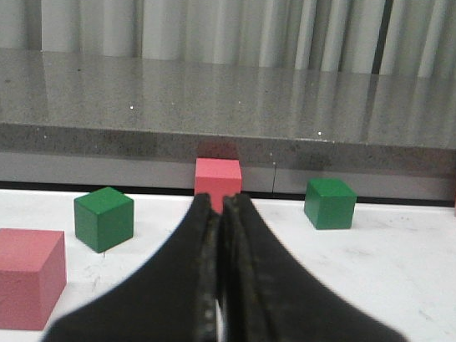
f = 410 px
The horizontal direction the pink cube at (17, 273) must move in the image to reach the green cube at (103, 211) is right.
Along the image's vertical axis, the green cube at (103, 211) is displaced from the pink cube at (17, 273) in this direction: up.
